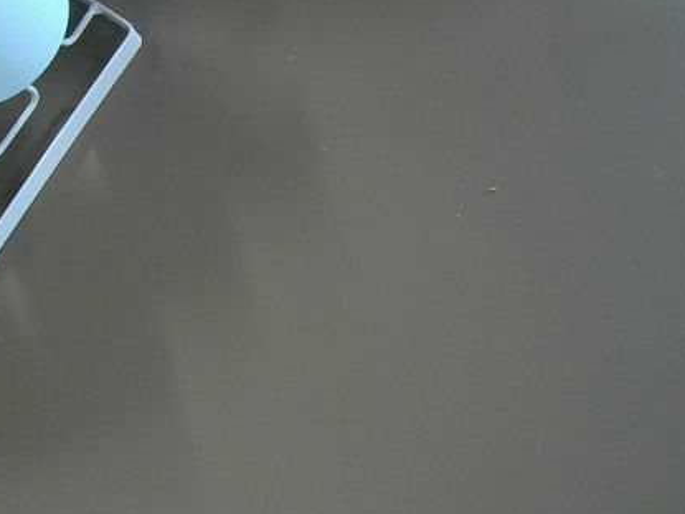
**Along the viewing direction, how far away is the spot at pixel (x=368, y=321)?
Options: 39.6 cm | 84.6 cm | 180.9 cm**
39.6 cm

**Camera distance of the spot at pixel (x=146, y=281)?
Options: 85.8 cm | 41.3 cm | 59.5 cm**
41.3 cm

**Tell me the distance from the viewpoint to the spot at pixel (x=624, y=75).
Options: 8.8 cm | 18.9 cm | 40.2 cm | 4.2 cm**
40.2 cm

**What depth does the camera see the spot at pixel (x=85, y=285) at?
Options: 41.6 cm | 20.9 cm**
41.6 cm

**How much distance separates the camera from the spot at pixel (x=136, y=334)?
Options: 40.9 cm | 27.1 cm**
40.9 cm

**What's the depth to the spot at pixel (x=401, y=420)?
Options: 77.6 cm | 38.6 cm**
38.6 cm

